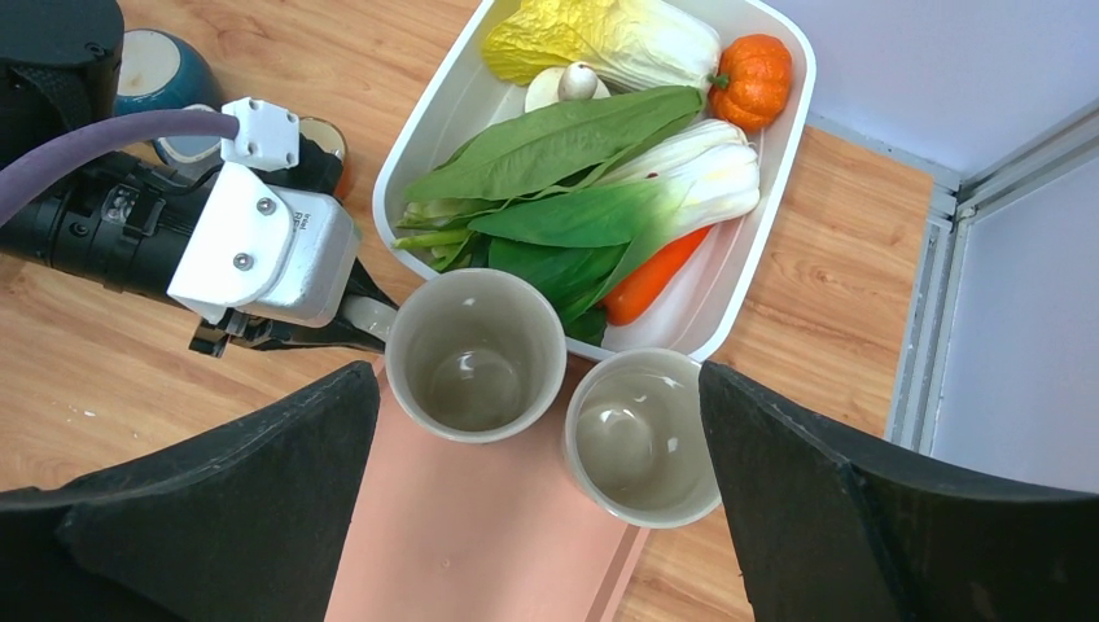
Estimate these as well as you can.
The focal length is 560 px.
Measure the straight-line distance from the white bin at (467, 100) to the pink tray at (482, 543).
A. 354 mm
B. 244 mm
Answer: A
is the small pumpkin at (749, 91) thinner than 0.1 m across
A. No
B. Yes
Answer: B
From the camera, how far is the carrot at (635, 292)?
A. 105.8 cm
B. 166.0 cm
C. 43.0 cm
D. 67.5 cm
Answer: C
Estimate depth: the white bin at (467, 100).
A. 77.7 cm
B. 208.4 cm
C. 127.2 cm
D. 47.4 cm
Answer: D
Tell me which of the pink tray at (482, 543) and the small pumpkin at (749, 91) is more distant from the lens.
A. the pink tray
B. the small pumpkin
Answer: B
